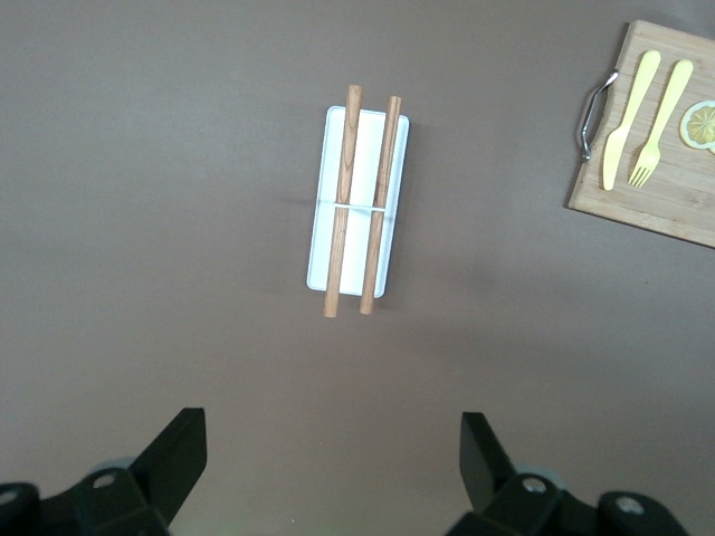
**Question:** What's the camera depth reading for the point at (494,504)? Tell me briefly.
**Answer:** Roughly 0.100 m.

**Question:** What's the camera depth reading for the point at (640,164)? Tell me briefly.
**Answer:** Roughly 0.548 m.

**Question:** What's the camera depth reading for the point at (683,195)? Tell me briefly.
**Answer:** Roughly 0.560 m.

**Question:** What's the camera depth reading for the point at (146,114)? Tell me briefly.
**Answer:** Roughly 0.551 m.

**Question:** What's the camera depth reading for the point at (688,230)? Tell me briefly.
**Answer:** Roughly 0.572 m.

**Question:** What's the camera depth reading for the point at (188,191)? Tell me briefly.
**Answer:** Roughly 0.569 m.

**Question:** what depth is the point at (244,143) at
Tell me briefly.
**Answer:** 0.560 m.

